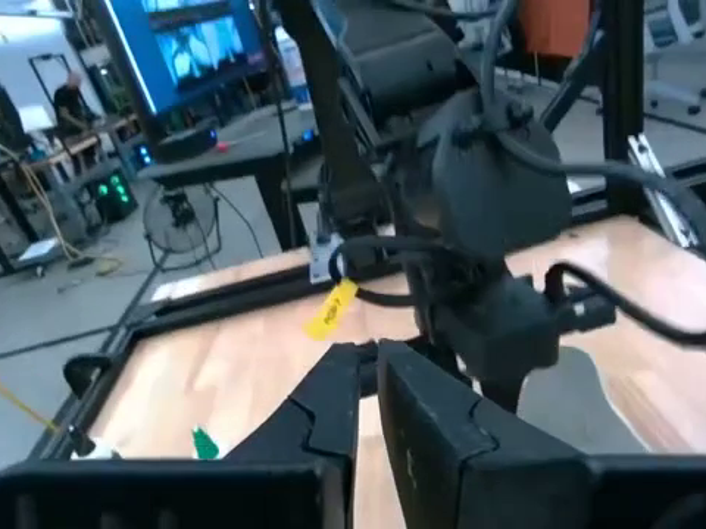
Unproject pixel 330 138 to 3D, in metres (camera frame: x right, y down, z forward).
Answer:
(-0.029, -0.151, 0.576)

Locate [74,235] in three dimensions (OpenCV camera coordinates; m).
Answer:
(-2.498, -0.258, 4.069)

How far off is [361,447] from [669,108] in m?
3.799

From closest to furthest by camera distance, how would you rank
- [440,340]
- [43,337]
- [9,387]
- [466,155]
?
[466,155] < [440,340] < [9,387] < [43,337]

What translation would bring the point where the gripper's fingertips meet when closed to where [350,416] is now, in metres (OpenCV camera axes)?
(-0.002, 0.002, -0.040)

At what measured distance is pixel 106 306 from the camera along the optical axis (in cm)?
286.2

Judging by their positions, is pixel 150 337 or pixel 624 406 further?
pixel 150 337

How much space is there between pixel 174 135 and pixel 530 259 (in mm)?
886

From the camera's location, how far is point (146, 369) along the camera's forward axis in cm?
61.9

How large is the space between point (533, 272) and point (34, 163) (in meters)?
4.469

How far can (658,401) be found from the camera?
393mm

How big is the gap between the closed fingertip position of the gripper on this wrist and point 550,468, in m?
0.069

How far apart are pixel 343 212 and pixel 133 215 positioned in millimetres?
4435

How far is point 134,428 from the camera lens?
51.7 centimetres

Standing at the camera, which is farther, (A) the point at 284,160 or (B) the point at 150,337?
(A) the point at 284,160

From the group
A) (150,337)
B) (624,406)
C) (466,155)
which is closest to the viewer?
(466,155)

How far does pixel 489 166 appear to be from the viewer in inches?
8.60

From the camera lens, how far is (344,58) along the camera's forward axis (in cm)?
29.4

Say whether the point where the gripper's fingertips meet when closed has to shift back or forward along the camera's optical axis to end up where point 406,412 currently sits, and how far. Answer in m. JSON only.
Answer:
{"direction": "back", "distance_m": 0.029}

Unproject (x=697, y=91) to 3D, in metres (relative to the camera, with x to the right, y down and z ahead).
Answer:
(2.292, -1.154, 3.347)

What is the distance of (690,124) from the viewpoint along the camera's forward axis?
9.919 feet

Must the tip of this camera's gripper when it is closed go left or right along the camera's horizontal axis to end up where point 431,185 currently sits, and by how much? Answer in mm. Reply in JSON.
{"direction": "right", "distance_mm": 35}

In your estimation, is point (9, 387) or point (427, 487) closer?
point (427, 487)

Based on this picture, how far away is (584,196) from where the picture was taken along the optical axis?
71.0 centimetres

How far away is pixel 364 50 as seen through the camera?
0.290 metres

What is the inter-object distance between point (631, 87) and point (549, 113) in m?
0.094

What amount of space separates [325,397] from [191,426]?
480mm
